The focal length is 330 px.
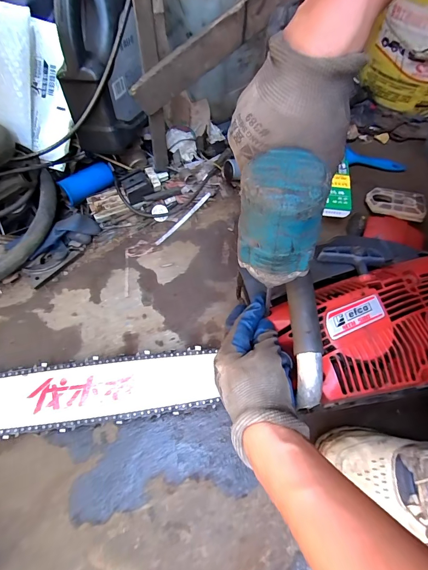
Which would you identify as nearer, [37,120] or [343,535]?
[343,535]

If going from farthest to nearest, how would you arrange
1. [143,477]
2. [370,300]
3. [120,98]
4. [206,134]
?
[206,134] > [120,98] > [143,477] > [370,300]

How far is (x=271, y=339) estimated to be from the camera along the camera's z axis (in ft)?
1.110

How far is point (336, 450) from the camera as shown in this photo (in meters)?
0.406

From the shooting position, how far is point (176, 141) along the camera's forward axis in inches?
24.46

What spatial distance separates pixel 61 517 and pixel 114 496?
61 millimetres

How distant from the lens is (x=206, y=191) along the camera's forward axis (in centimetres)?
63.3

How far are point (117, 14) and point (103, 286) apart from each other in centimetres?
41.7

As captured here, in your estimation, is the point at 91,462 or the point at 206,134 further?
the point at 206,134

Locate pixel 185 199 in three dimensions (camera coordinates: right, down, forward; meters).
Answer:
(-0.055, -0.166, 0.627)

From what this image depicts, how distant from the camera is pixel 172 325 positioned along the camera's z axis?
0.530m

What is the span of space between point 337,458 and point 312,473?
19.2cm

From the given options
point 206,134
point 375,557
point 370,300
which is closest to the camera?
point 375,557

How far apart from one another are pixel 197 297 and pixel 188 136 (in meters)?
0.318

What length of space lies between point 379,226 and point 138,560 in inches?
23.12

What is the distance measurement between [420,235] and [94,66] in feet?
1.947

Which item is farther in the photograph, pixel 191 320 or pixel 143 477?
pixel 191 320

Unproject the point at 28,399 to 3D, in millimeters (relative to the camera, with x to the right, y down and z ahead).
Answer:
(-244, 148, 453)

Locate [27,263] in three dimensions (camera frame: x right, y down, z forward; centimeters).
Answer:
(-30.4, -3.8, 54.1)

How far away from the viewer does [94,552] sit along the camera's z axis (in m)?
0.400

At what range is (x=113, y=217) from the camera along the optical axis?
1.981 feet

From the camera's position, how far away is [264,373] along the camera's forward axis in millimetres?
299

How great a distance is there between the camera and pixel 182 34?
0.536 m
